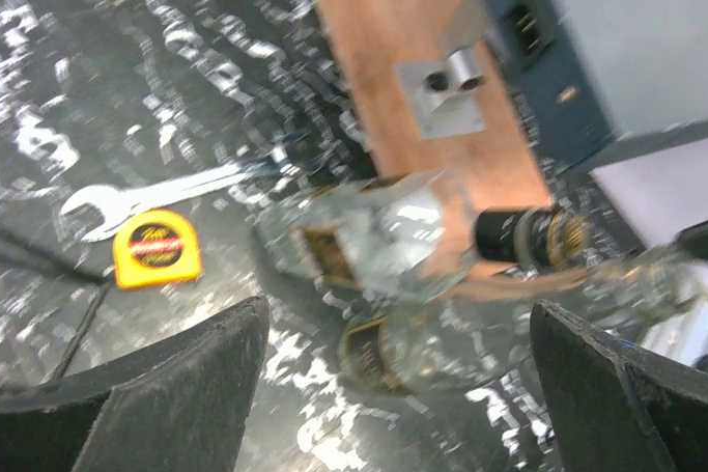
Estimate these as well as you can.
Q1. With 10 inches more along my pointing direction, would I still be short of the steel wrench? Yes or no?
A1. no

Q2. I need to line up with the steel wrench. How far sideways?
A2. Estimate: 8.9 inches to the left.

